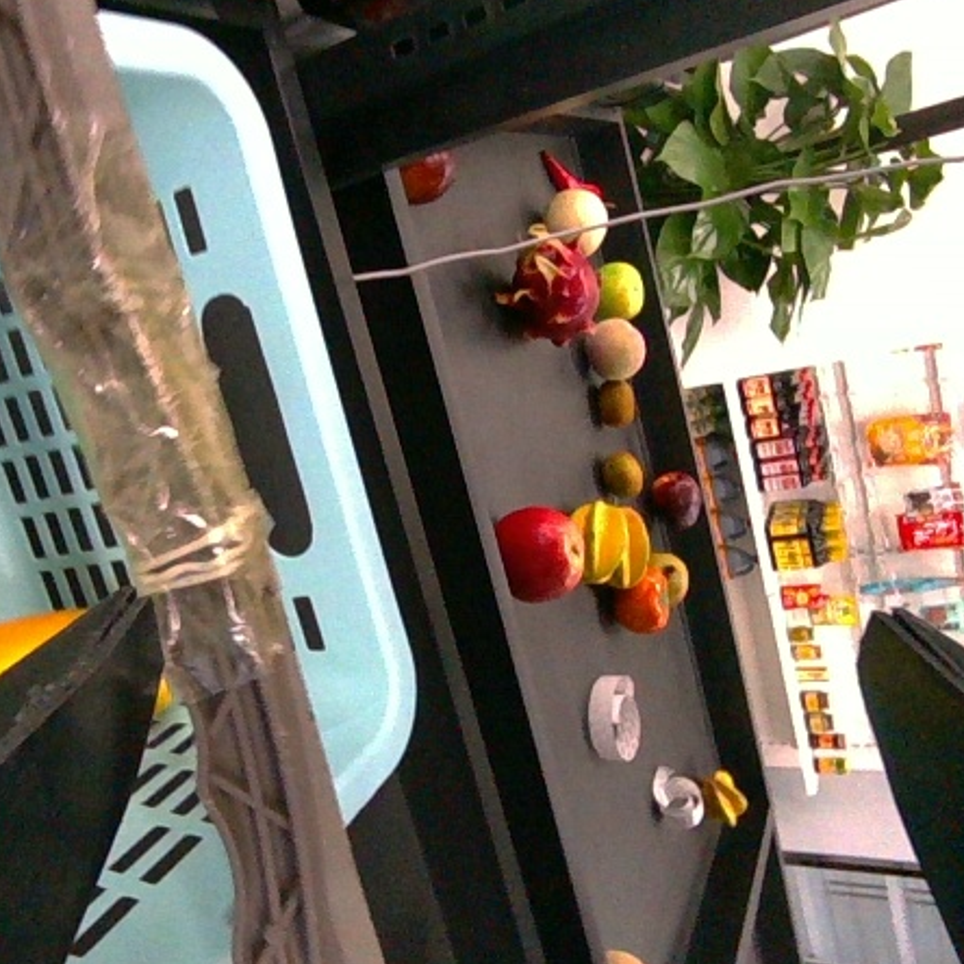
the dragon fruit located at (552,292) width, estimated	11.8 cm
